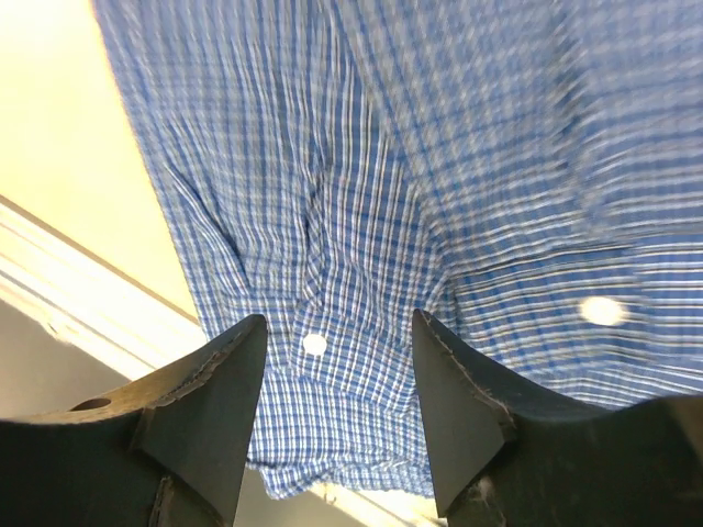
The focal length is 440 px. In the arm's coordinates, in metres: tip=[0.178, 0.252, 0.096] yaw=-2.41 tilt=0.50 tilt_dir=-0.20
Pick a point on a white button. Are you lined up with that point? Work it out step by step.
White button: pixel (315, 344)
Going straight down, the gripper lands at: (388, 242)
Offset right in the image ≈ -0.044 m
Offset up in the image ≈ -0.072 m
Image right, in the arm's axes = (cos(yaw), sin(yaw)) = (cos(-2.41), sin(-2.41)) = (-0.744, -0.668)
Image up, in the arm's axes = (-sin(yaw), cos(yaw)) = (0.668, -0.744)
Move = offset right · image right + offset up · image up = -0.044 · (-0.744, -0.668) + (-0.072) · (0.668, -0.744) = (-0.015, 0.083) m
New position = tip + move = (0.178, 0.252) + (-0.015, 0.083) = (0.163, 0.335) m
Distance to move = √((-0.015)² + 0.083²) = 0.084 m
Lined up (within 0.02 m)? 0.084 ≥ 0.02, so no
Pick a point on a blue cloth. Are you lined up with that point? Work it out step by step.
Blue cloth: pixel (385, 165)
Going straight down, the gripper lands at: (388, 242)
Offset right in the image ≈ -0.003 m
Offset up in the image ≈ 0.037 m
Image right, in the arm's axes = (cos(yaw), sin(yaw)) = (cos(-2.41), sin(-2.41)) = (-0.744, -0.668)
Image up, in the arm's axes = (-sin(yaw), cos(yaw)) = (0.668, -0.744)
Move = offset right · image right + offset up · image up = -0.003 · (-0.744, -0.668) + 0.037 · (0.668, -0.744) = (0.027, -0.026) m
New position = tip + move = (0.178, 0.252) + (0.027, -0.026) = (0.205, 0.226) m
Distance to move = √(0.027² + (-0.026)²) = 0.037 m
Lined up (within 0.02 m)? 0.037 ≥ 0.02, so no
